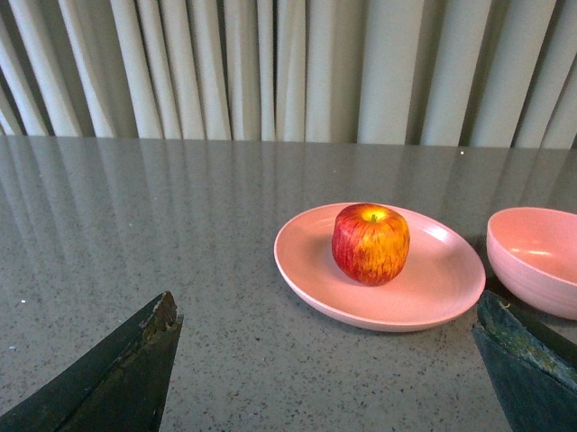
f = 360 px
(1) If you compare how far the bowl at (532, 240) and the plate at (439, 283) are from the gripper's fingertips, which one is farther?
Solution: bowl
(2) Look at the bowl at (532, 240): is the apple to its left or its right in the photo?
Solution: left
